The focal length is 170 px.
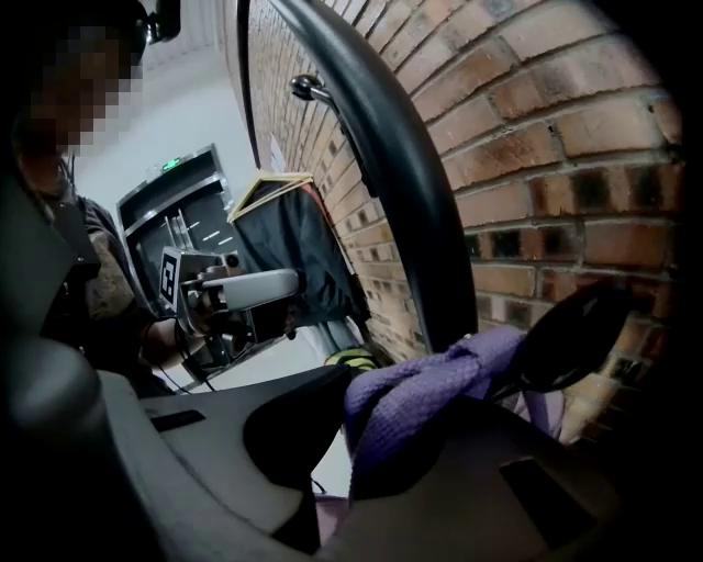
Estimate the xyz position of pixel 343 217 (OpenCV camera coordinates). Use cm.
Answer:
(-3.4, -24.4, 61.1)

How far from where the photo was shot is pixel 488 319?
0.275m

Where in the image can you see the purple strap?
(431, 382)

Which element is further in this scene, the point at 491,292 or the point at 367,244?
the point at 367,244

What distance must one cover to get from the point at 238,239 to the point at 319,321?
1.872 ft

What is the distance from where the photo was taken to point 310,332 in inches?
37.19

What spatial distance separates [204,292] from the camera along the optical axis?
0.145 metres

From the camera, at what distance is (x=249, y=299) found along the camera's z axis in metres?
0.140

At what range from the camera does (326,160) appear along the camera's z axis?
0.506 m

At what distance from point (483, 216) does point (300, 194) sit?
0.696 meters

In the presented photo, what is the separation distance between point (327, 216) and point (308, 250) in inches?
7.19

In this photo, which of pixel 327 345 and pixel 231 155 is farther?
pixel 231 155

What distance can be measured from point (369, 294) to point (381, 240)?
318 millimetres

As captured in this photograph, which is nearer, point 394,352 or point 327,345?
point 394,352

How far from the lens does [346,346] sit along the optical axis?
92.7 cm

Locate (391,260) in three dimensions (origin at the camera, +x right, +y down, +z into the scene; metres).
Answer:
(0.117, -0.062, 0.482)

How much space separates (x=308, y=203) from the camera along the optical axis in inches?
26.05

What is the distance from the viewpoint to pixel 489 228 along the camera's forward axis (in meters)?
0.208
